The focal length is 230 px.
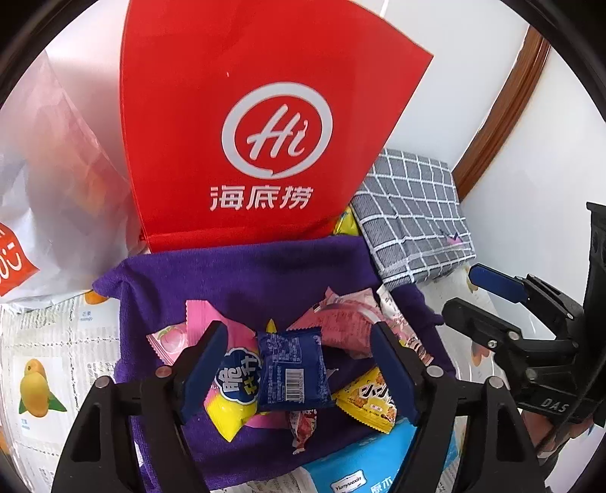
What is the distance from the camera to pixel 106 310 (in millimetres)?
175

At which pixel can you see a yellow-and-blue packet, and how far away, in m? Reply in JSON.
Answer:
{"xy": [235, 391], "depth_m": 0.132}

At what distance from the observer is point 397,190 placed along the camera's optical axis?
13.89 inches

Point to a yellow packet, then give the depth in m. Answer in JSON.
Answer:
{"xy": [369, 400], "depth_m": 0.172}

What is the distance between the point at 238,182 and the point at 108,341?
196 millimetres

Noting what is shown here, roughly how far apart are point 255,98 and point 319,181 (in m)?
0.104

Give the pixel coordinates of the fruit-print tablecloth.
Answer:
(49,360)

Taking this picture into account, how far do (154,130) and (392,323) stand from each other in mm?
272

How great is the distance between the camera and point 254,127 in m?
0.140

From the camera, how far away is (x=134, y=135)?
0.105 meters

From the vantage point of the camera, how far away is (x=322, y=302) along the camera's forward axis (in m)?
0.248

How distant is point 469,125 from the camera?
14.66 inches

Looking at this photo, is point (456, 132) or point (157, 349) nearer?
point (157, 349)

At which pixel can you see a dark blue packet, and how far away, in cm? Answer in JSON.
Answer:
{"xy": [292, 368], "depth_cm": 13.8}

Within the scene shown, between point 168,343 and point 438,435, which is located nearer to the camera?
point 438,435

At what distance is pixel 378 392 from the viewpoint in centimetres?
17.3

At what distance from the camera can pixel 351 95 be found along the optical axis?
0.451 feet

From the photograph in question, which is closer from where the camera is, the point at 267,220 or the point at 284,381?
the point at 284,381

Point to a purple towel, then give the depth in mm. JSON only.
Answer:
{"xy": [246, 277], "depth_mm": 243}

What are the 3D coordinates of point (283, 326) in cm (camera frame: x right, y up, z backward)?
(-1.5, -6.4, -23.1)

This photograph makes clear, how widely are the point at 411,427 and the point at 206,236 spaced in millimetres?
263

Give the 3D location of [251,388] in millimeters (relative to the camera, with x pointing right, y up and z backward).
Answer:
(-31, -82, -134)
